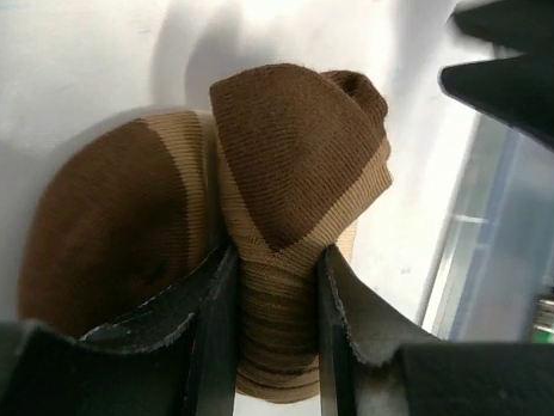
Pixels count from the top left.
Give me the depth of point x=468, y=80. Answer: About 0.201 meters.
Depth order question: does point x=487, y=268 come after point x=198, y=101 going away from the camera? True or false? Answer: True.
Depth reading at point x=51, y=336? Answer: About 0.041 meters.
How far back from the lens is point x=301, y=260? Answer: About 0.120 meters.
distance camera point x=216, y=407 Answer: About 0.097 meters.
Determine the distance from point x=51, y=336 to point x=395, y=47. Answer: About 0.205 meters.
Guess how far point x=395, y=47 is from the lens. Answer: About 0.212 meters.
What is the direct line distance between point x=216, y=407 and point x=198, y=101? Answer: About 0.083 meters.
